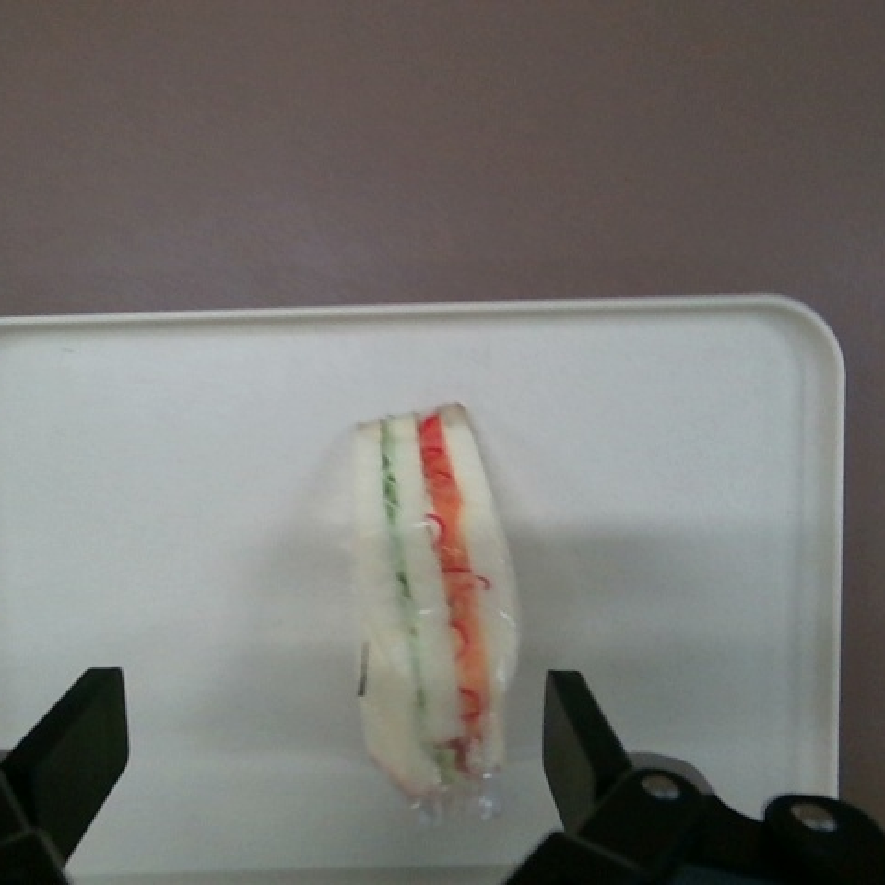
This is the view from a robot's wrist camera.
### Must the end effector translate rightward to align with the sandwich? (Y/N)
Y

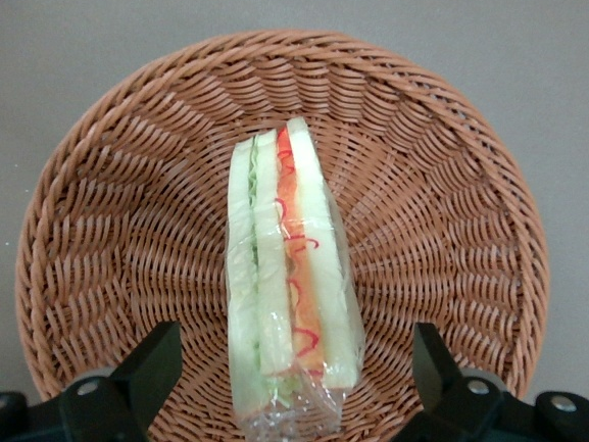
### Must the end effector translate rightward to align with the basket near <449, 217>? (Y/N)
Y

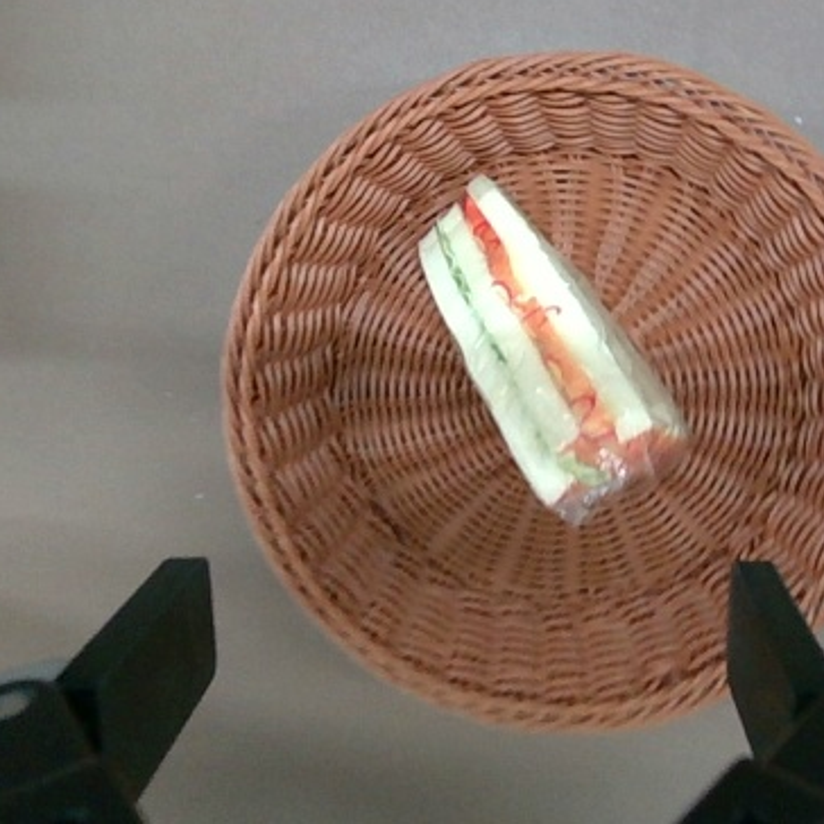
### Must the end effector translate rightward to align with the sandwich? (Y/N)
Y

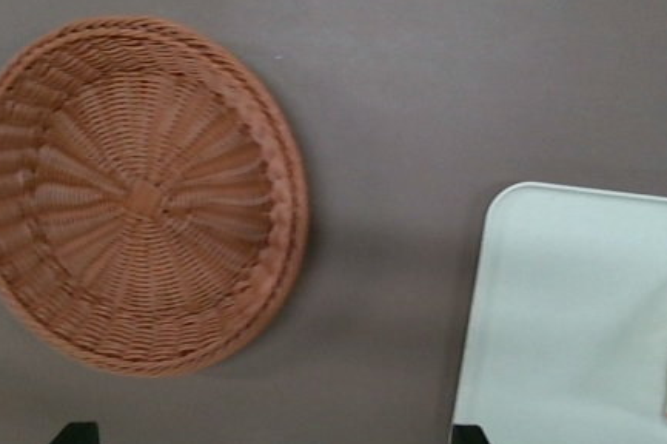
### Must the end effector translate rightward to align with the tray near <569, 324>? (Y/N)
Y

